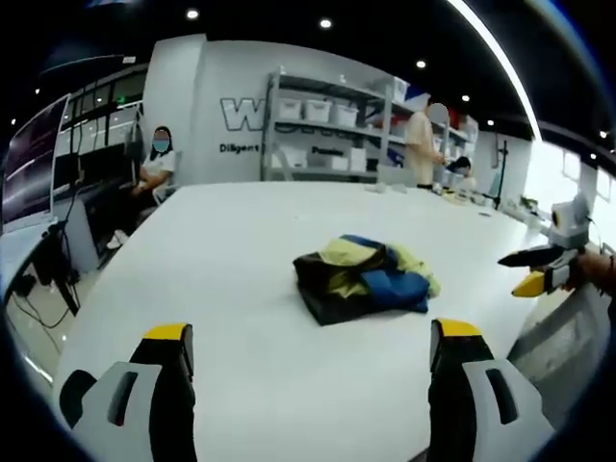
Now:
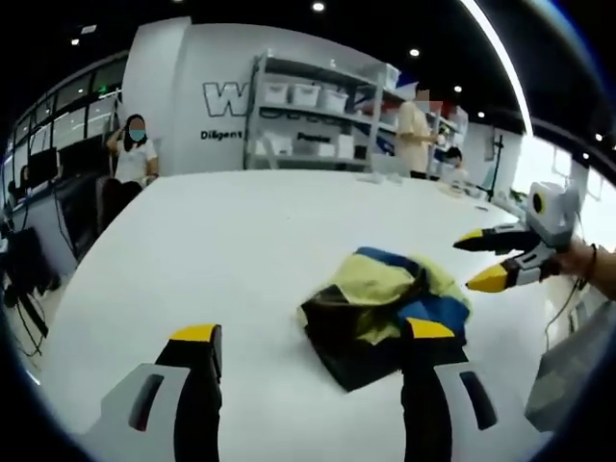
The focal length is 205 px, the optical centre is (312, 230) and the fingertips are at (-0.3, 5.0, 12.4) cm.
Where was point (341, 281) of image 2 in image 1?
[323, 251]
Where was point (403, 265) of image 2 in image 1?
[375, 246]
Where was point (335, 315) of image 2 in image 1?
[313, 267]
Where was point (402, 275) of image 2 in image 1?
[371, 252]
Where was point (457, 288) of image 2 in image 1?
[424, 268]
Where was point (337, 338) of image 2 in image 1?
[317, 288]
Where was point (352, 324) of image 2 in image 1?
[327, 278]
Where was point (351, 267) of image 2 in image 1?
[334, 244]
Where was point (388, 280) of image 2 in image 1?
[358, 253]
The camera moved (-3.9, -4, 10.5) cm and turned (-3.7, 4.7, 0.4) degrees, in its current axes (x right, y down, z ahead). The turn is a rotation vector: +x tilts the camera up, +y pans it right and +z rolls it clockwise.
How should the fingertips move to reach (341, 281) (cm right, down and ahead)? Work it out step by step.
Match in image 1: (323, 251)
Lens distortion: small
Without the rotation = (323, 251) rotated by (3.7, -4.7, -0.4) degrees = (306, 238)
Disparity in y = 238 − 281 = -43 px
Pixels from centre = 238 − 230 = 8 px
Depth = (focal length × move down − pixels from centre × move ahead) ÷ disparity = (205 × (-4) − 8 × 10.5) ÷ (-43) = (-820 − 84) ÷ (-43) = -904 ÷ (-43) = 21.0 cm
Right of the camera ≈ 3.0 cm
Down from the camera ≈ 5.4 cm
Offset = (right, down, depth) − fingertips = (3.0, 5.4, 21.0) − (-0.3, 5.0, 12.4) = (3.3, 0.4, 8.6) cm
If I closed now, would that point be between the fingertips? no
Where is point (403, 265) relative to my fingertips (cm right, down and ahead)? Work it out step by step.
Match in image 1: (375, 246)
Lens distortion: too large to triangulate
Depth by eye ≈ 25.3 cm
Right of the camera ≈ 12.3 cm
Down from the camera ≈ 4.6 cm
Offset = (right, down, depth) − fingertips = (12.3, 4.6, 25.3) − (-0.3, 5.0, 12.4) = (12.6, -0.4, 12.9) cm
If I closed now, would that point be between the fingertips? no
